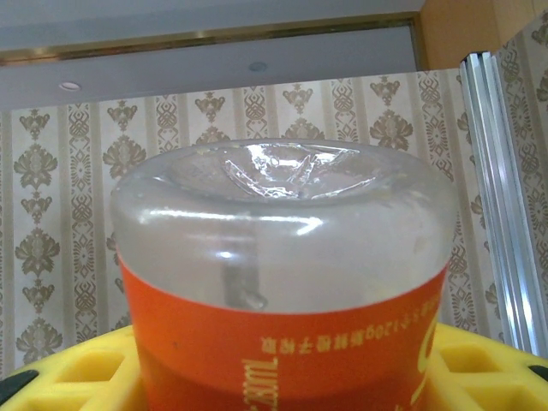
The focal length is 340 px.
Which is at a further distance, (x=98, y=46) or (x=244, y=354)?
(x=98, y=46)

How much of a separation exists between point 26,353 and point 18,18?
7.006 feet

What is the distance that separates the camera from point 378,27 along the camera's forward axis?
2194 mm

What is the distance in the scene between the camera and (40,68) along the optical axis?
2.246 metres

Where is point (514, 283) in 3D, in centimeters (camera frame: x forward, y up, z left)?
(48.0, -11.4, -34.5)

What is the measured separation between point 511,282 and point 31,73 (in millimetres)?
2894

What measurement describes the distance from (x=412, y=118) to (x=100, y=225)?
518 millimetres

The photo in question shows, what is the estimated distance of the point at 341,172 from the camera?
96 millimetres

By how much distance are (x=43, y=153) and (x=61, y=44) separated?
2.077 m

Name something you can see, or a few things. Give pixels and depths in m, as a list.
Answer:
- orange label (282, 355): 0.048 m

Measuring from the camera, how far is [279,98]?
0.536 m

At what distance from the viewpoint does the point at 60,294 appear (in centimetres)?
50.2

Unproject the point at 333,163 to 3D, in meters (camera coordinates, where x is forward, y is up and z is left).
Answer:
(0.097, 0.012, -0.017)

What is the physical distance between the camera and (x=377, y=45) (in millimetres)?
2225

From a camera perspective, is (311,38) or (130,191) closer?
(130,191)

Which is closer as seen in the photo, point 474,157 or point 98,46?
point 474,157

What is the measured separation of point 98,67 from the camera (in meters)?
2.296

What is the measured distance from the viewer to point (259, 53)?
228.1 cm
